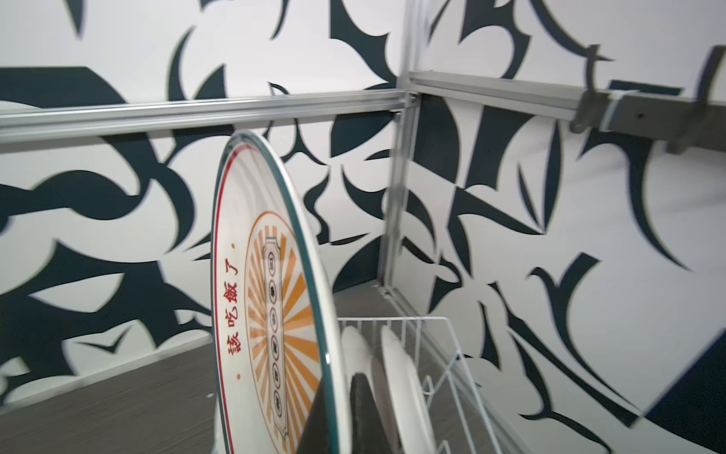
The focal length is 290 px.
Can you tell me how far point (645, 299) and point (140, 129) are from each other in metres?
0.63

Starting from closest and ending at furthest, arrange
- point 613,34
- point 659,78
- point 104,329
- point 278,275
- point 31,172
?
1. point 278,275
2. point 659,78
3. point 613,34
4. point 31,172
5. point 104,329

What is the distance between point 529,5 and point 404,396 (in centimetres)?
45.7

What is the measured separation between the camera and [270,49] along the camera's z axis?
1.396 ft

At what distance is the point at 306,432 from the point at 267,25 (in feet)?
1.60

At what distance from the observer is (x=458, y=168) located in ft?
1.66

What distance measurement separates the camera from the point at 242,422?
0.18m

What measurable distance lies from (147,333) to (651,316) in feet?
2.46

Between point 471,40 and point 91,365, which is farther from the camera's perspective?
point 91,365

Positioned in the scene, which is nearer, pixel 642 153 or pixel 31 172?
pixel 642 153

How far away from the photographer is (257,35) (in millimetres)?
410

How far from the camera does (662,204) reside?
0.973 ft

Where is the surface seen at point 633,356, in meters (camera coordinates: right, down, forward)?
(0.300, 0.134, 0.341)

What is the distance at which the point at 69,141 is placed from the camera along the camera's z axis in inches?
14.08

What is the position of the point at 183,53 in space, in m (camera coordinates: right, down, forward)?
(-0.247, -0.224, 0.375)

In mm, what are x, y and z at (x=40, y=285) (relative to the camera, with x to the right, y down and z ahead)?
(-501, 84, 409)

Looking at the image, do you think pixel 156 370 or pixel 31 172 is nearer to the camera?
pixel 31 172

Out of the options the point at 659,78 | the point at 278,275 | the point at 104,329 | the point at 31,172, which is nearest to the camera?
the point at 278,275

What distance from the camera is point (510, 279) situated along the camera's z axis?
18.06 inches

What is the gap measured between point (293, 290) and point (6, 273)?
1.822 ft

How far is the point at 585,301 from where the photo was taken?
372 millimetres

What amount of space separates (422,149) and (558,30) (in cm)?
26.8

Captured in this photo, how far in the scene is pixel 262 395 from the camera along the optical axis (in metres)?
0.17
